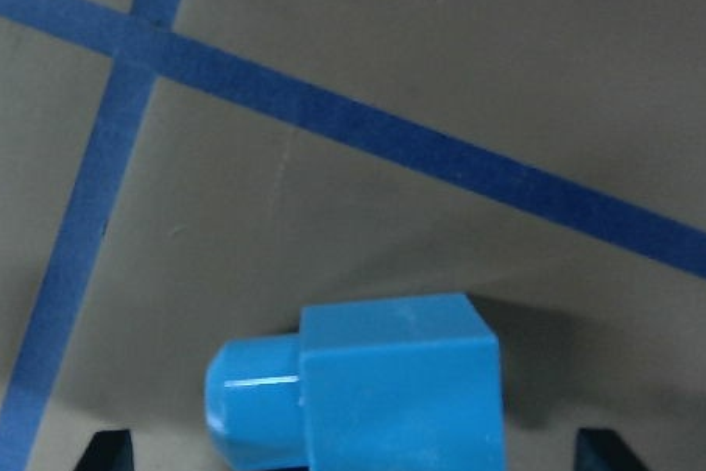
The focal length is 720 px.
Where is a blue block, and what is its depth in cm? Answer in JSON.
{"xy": [377, 401], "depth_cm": 13.8}
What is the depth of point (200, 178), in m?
0.164
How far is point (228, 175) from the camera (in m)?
0.164
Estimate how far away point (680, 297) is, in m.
0.167
